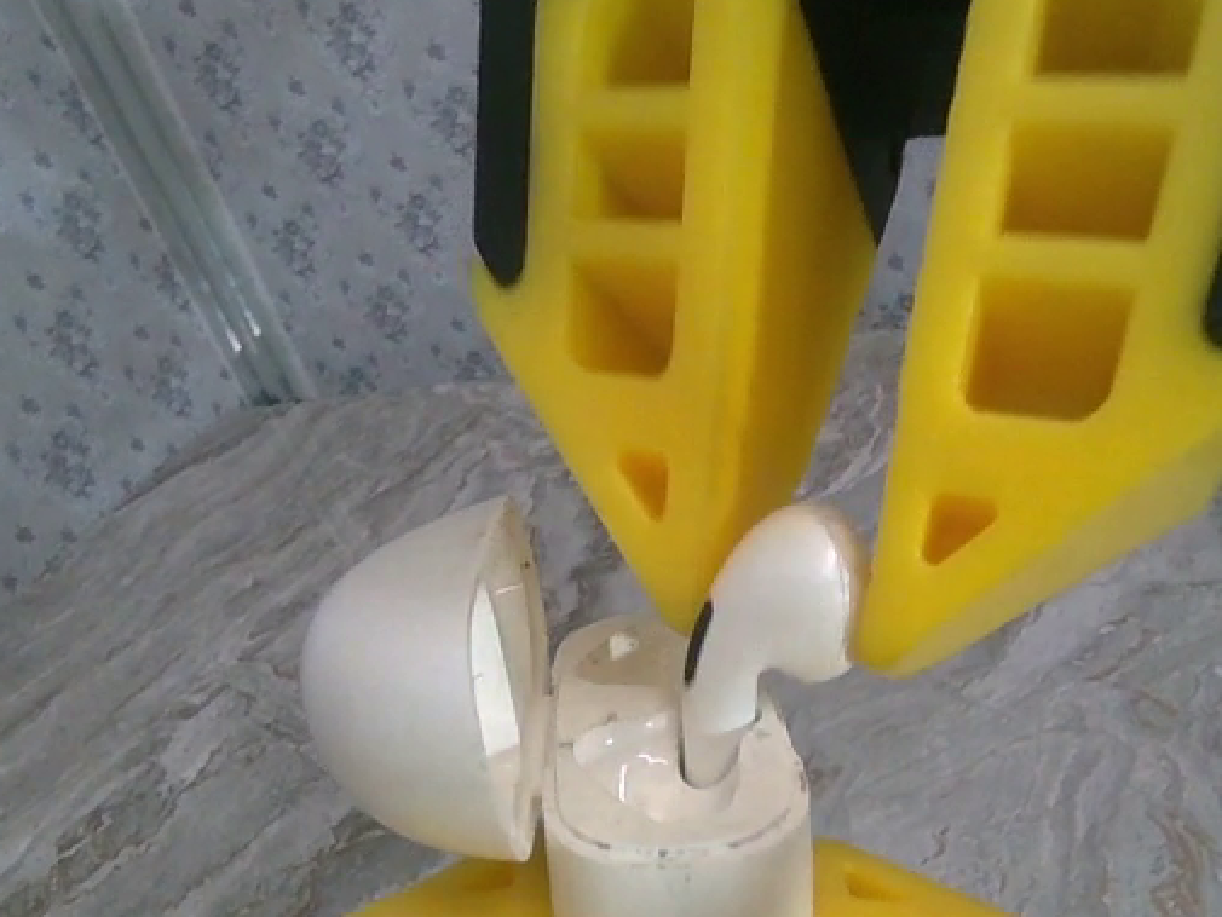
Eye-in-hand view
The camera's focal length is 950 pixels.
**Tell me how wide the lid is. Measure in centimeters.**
Around 1.8 centimetres, I'd say.

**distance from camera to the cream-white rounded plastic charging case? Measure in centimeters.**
Approximately 6.2 centimetres.

